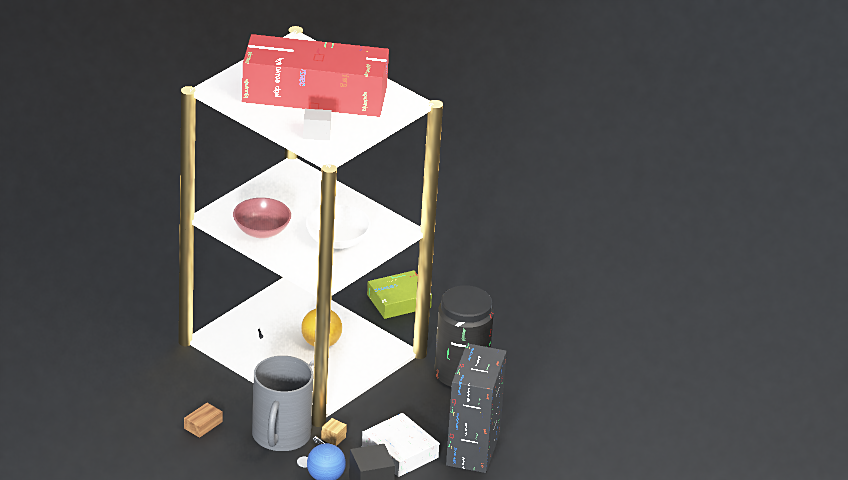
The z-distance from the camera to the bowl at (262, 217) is 5.1 m.
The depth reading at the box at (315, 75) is 4.9 m.
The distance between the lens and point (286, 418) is 5.0 m.
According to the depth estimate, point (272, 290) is 5.4 m from the camera.
